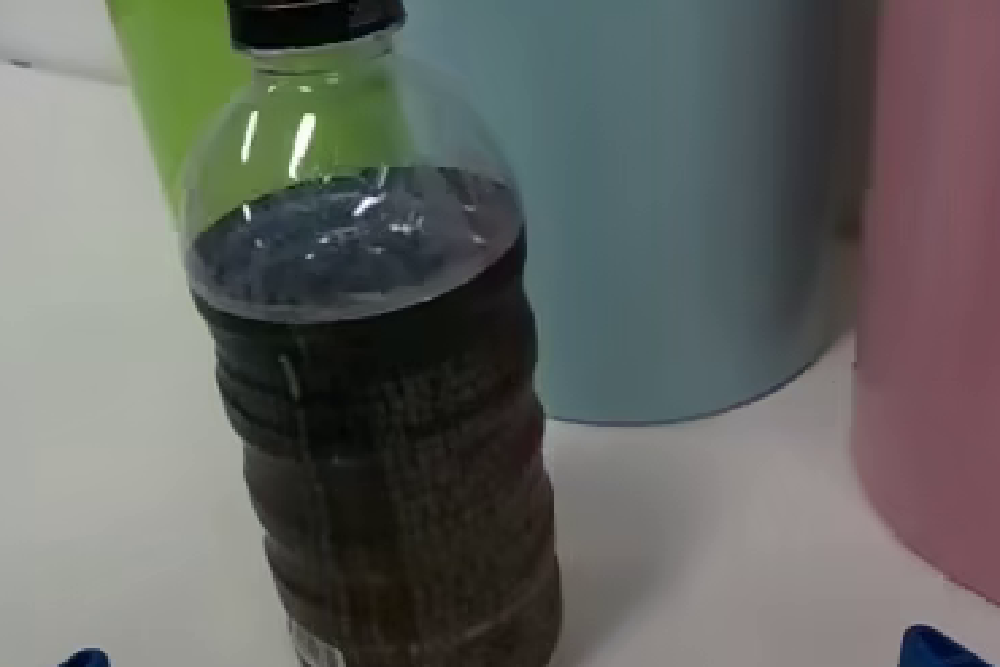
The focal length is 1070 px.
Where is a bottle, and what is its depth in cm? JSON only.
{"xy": [360, 274], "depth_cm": 18.9}
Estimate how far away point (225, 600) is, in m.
0.30
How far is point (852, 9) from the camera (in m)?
0.31
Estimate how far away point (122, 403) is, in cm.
39.7
